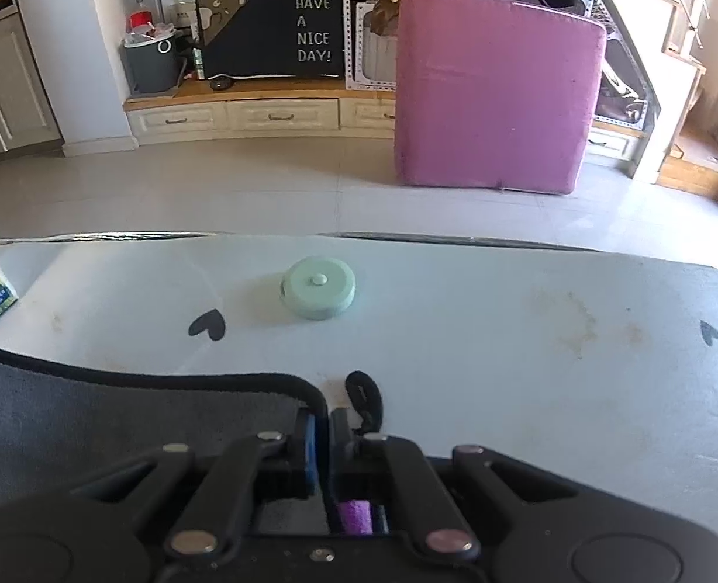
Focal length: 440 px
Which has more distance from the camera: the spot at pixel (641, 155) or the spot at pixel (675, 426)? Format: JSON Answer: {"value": "spot at pixel (641, 155)"}
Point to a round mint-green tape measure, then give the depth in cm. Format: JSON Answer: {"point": [318, 290], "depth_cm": 30.0}
